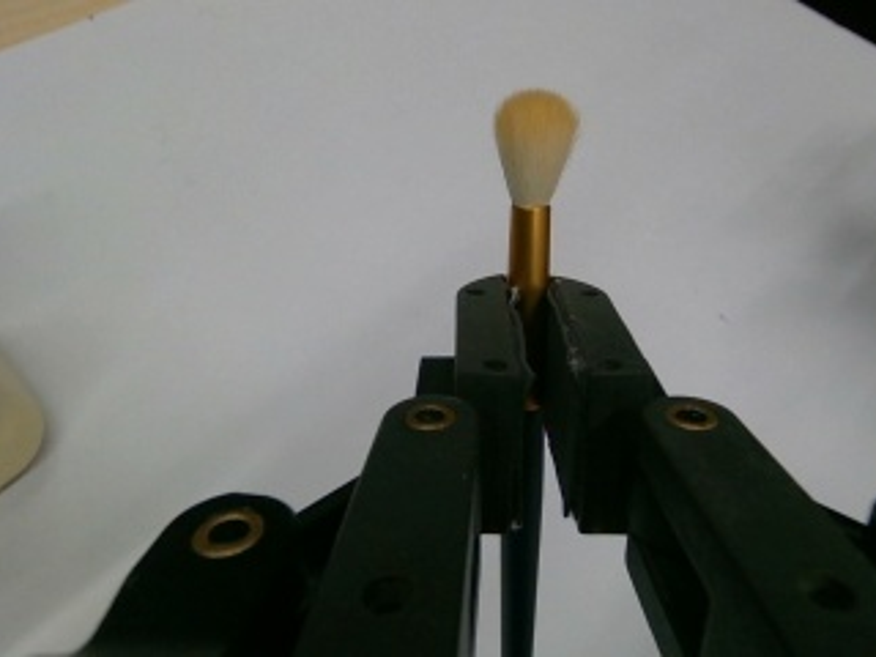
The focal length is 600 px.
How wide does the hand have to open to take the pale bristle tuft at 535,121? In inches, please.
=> 0.4 in
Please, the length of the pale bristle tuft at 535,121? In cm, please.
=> 1.6 cm
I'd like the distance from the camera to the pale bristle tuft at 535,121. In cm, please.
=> 8.2 cm
